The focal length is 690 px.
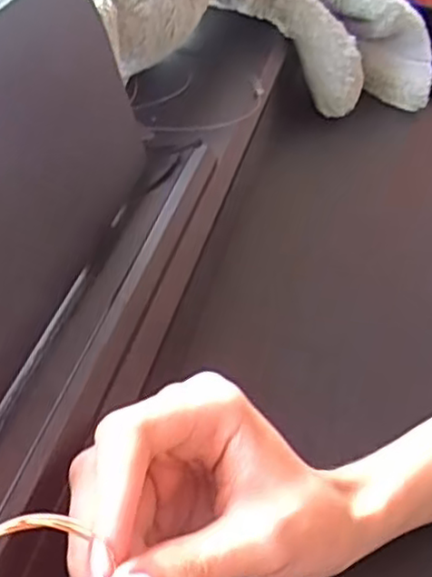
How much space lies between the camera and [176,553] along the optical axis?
0.199 meters

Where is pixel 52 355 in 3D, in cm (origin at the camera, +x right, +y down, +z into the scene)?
(-7.4, 3.0, 30.1)

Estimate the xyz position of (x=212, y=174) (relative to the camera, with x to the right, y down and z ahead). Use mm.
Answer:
(-3, -68, 425)

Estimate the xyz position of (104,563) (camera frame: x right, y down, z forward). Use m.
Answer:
(-0.031, 0.077, 0.186)

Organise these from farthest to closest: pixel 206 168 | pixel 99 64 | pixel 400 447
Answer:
pixel 206 168, pixel 99 64, pixel 400 447

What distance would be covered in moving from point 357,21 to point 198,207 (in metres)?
0.348

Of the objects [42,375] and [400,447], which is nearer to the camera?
[42,375]

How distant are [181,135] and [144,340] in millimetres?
178

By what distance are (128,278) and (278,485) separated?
0.432 feet

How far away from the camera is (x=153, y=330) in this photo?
0.326m

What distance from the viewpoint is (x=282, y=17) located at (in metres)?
0.591

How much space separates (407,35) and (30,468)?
0.572m

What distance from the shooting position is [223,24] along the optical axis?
607 mm

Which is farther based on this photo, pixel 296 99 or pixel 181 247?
pixel 296 99

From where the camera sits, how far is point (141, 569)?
190 mm

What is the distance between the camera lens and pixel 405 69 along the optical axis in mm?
679

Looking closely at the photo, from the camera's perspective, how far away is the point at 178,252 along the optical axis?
375mm

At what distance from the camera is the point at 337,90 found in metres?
0.624

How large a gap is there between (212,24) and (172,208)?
0.293m

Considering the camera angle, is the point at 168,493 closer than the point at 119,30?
Yes

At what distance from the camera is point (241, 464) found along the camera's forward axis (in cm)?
23.6

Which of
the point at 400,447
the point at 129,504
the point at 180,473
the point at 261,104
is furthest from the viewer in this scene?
the point at 261,104

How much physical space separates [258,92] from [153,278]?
0.227 metres
